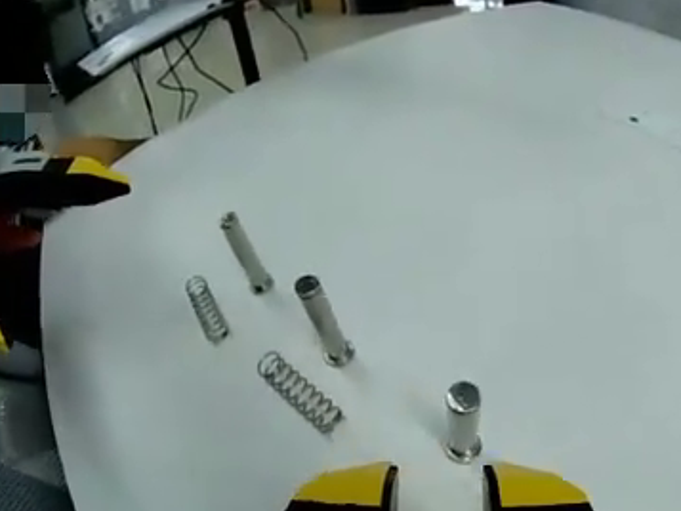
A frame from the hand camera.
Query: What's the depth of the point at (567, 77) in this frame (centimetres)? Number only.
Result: 44.4
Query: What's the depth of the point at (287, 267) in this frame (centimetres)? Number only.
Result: 27.5
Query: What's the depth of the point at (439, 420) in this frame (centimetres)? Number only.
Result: 17.4
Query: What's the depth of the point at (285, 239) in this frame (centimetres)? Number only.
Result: 29.8
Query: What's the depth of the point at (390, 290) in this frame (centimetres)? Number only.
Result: 24.0
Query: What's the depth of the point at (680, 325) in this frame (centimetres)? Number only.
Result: 17.0
